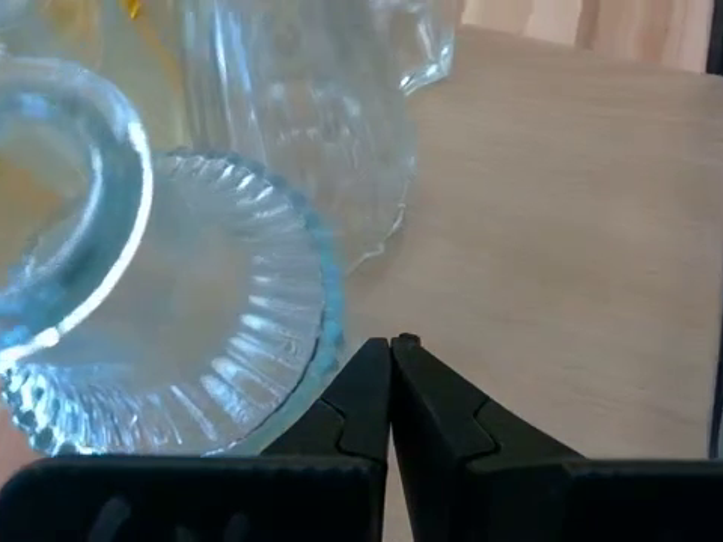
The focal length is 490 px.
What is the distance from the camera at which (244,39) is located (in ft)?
0.527

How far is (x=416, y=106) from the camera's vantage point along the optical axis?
19.0 cm

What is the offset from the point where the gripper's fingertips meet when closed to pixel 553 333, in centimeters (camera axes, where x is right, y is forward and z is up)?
(5.6, 5.2, -0.1)

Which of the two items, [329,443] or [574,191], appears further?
[574,191]

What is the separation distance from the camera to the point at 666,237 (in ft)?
0.563

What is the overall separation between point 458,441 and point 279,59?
142mm

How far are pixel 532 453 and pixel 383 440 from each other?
18 mm

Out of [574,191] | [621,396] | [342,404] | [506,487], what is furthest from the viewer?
[574,191]

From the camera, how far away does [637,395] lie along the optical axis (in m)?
0.155

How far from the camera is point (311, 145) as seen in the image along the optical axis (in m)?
0.163

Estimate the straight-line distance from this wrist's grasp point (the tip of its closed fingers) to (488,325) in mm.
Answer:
64

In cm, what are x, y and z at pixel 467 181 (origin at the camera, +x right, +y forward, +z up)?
(3.9, 18.0, 3.3)

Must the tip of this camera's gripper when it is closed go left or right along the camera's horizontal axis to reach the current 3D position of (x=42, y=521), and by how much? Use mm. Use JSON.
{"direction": "left", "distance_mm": 30}

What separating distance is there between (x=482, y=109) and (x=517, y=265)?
64 mm

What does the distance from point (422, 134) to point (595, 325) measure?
0.092 meters

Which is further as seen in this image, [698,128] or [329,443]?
[698,128]

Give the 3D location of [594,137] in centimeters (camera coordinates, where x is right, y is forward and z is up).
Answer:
(8.7, 18.4, 5.0)

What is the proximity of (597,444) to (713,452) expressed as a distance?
35 mm

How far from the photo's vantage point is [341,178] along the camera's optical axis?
16.4 centimetres

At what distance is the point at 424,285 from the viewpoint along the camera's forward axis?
0.551 ft

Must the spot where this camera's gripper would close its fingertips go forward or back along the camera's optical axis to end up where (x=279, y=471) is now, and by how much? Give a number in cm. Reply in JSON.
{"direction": "back", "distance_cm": 7.6}

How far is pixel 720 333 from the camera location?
0.162 m

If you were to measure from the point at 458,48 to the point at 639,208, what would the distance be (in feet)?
0.305

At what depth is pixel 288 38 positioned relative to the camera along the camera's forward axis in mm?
163

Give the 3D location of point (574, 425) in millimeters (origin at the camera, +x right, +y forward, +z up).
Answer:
(66, 153, -48)

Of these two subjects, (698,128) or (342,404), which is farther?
(698,128)

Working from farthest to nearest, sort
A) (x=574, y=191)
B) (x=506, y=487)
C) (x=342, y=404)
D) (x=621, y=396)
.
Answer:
1. (x=574, y=191)
2. (x=621, y=396)
3. (x=342, y=404)
4. (x=506, y=487)
